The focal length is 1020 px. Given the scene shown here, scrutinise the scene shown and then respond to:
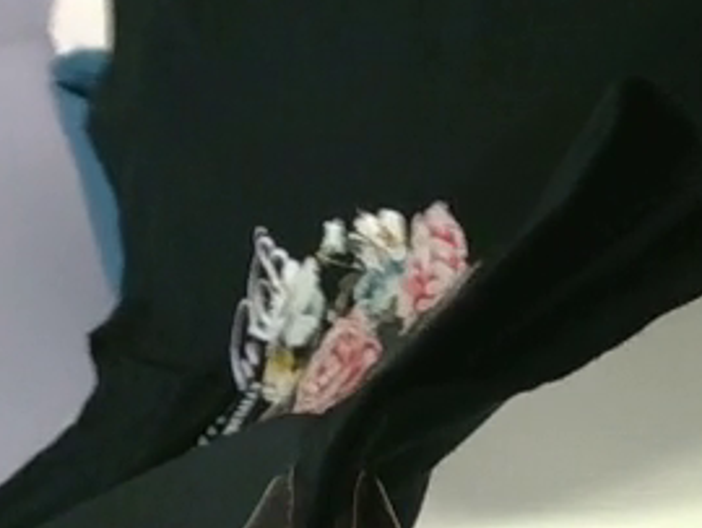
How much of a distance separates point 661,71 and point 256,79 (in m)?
0.298

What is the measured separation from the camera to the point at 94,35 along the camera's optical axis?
0.880 meters

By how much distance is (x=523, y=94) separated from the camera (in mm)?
386

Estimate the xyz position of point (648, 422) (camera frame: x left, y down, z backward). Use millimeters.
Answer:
(-114, 61, -385)

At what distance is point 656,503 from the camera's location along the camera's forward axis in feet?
1.296

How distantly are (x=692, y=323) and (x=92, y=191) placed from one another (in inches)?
25.43

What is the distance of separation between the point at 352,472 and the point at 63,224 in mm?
877

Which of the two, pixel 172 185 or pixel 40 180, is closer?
pixel 172 185

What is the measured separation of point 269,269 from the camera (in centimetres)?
60.0

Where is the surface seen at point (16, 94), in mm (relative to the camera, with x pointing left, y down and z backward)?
(315, -158, -987)

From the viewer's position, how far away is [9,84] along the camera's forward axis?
98.7cm

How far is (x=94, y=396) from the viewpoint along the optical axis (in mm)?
915

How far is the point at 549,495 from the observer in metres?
0.465

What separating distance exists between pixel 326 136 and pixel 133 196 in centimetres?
28.8

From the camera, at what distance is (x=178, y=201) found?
696mm

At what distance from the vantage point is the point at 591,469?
429 mm

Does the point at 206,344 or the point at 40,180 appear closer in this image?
the point at 206,344

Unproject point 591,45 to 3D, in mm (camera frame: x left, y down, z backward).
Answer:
(-81, -73, -350)

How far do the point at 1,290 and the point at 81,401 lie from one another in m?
0.125
